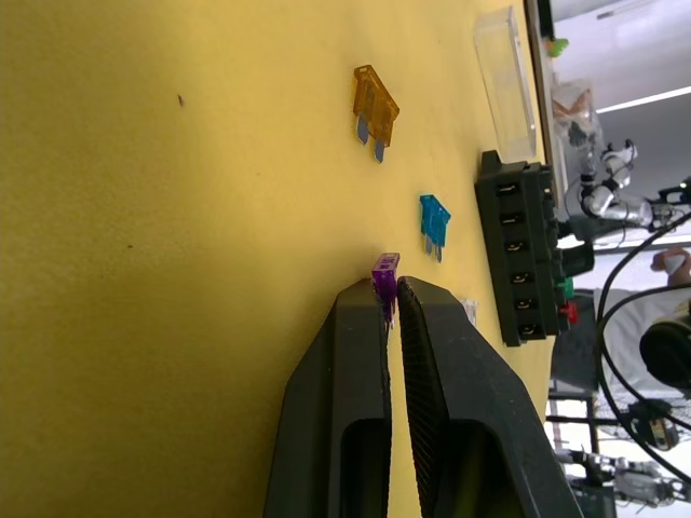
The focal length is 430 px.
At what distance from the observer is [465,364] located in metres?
0.06

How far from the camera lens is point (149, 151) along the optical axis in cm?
6.1

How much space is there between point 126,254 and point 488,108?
0.883 ft

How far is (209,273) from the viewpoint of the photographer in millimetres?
67

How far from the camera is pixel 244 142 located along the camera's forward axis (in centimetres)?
7.7

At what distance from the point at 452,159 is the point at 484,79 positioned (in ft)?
0.38

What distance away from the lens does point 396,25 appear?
0.15 metres

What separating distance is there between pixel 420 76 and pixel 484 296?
4.32 inches

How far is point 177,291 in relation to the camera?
6.2 centimetres

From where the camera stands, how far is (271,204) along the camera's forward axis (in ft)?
0.26

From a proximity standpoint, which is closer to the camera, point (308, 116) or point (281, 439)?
point (281, 439)

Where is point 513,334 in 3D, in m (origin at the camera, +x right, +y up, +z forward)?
(0.092, -0.045, 0.228)

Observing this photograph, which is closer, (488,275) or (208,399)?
(208,399)

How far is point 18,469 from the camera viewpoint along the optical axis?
0.146 feet

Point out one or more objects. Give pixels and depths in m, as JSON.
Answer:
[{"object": "purple fuse", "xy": [385, 275], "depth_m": 0.100}]

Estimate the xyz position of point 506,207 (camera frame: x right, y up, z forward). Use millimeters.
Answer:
(82, 22, 212)

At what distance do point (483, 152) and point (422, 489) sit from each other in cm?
20.3
